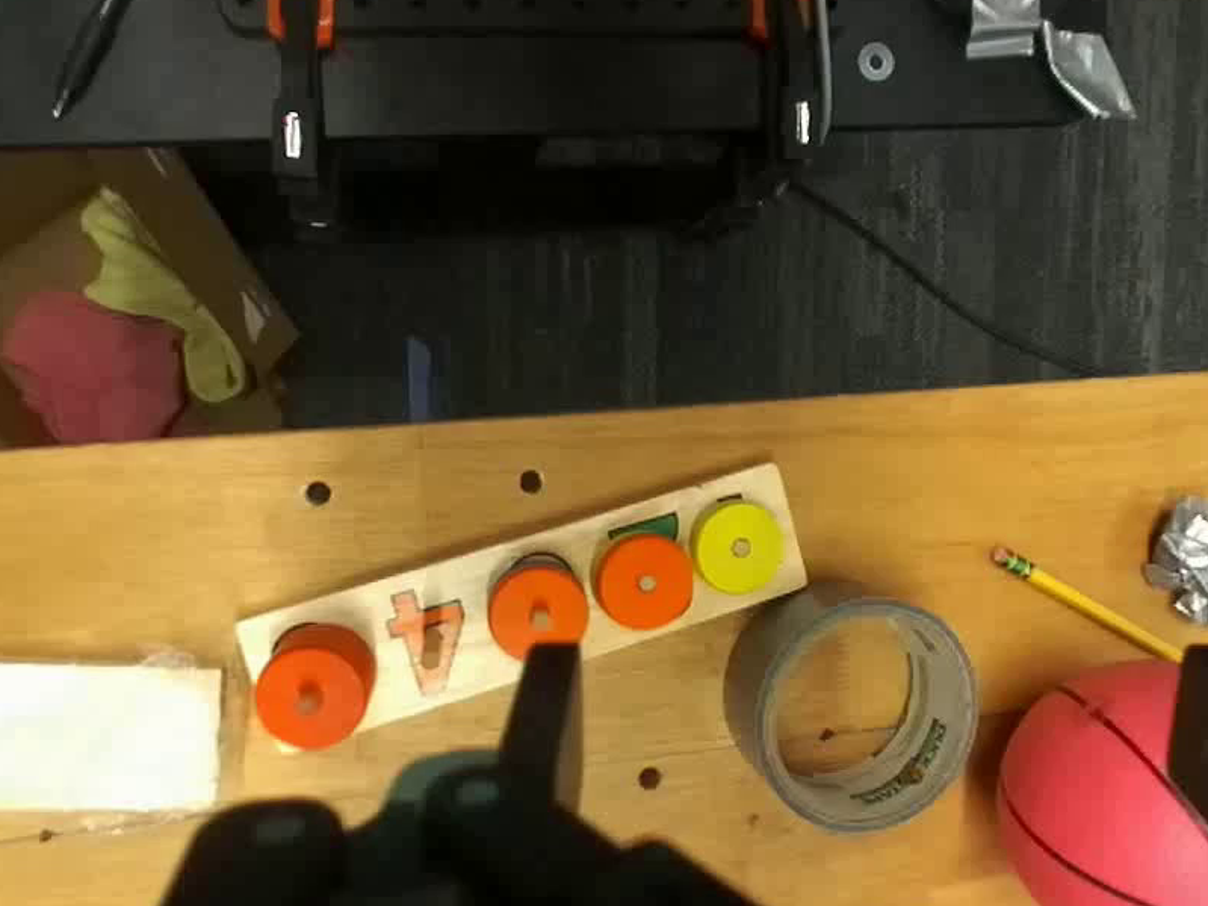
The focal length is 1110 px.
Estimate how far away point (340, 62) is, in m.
0.518
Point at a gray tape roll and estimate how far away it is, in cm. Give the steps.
Location: (859, 799)
Edge pixels: (763, 611), (943, 791)
Apparent size = √((943 − 763)² + (791 − 611)²) = 255 px
Physical size ≈ 9.8 cm
Depth = focal length × physical size ÷ apparent size = 1110 × 9.8 ÷ 255 = 42.7 cm
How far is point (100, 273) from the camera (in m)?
1.182
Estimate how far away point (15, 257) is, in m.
1.170
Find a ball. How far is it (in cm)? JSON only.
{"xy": [1122, 859], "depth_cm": 39.0}
